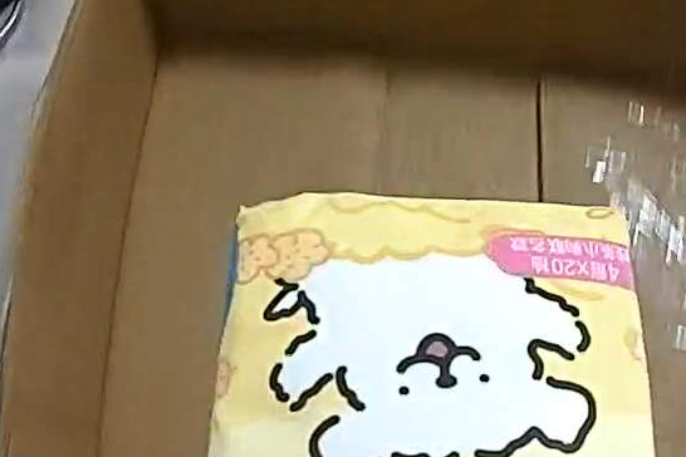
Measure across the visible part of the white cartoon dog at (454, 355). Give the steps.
True size ≈ 4.0 cm
Edge pixels: (271, 384), (587, 335)
Size in the image = √((587 - 271)² + (384 - 335)²) = 320 px
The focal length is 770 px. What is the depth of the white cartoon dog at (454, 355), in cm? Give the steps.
Distance from the camera = focal length · true size / size in the image = 770 · 4.0 / 320 = 9.6 cm
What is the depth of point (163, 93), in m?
0.346
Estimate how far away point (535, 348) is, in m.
0.094
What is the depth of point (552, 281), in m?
0.099
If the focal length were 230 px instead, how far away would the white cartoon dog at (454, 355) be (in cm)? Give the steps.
Distance from the camera = focal length · true size / size in the image = 230 · 4.0 / 320 = 2.9 cm
